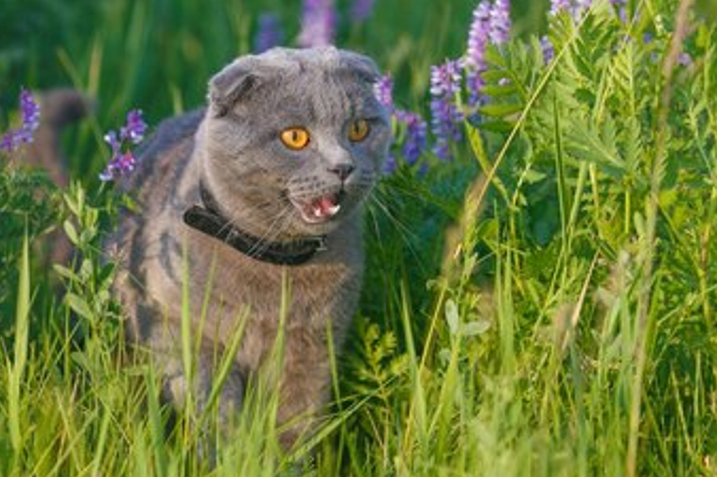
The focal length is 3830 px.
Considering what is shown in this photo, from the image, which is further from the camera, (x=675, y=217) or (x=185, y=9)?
(x=185, y=9)

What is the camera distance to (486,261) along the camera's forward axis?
783cm

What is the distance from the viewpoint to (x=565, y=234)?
696cm

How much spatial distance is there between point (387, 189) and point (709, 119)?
1030mm

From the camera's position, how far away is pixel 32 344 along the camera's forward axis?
7086 mm

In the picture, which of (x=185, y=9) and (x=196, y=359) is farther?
(x=185, y=9)

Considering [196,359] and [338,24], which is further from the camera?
[338,24]

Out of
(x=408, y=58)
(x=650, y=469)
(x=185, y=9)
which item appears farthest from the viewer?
(x=185, y=9)

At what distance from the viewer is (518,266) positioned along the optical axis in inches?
285

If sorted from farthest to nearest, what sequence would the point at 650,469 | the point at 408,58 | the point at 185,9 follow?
the point at 185,9, the point at 408,58, the point at 650,469

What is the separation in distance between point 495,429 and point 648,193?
134 centimetres

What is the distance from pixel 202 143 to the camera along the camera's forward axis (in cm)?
754

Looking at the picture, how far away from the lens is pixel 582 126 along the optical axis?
684cm

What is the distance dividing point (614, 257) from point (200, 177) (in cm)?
99

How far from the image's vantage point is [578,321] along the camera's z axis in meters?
6.92

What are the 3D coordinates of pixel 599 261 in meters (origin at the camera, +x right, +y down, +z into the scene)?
(0.45, 0.04, 7.12)

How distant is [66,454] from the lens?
6.43 meters

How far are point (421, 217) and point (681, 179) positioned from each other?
110cm

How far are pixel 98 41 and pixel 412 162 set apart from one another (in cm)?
244

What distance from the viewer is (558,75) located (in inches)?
287

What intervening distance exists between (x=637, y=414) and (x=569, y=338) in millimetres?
199

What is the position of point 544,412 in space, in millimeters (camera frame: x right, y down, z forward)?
(313, 293, 6465)

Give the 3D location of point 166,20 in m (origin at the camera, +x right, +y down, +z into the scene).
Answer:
(-0.63, -0.72, 12.55)
